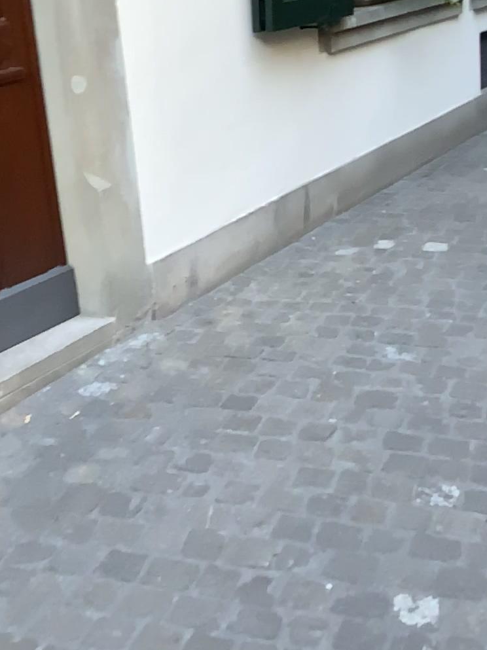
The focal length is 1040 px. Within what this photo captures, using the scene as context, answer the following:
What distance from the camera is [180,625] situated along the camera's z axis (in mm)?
2017

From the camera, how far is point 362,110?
4790 mm

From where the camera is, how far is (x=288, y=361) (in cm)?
317

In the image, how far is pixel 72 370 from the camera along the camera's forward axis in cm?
314

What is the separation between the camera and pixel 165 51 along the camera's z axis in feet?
11.2

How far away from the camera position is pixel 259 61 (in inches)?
156

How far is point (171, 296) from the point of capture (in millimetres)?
3608

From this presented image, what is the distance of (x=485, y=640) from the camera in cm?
195

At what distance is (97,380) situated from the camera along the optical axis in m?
3.07

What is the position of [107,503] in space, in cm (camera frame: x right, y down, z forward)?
(-32, 41, 245)

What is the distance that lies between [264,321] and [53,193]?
0.81 m

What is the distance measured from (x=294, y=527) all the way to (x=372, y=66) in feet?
10.0

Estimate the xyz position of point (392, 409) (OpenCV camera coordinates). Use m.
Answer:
(0.40, 0.23, 2.84)

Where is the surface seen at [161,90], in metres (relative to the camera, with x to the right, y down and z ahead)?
(-0.27, -0.78, 3.42)
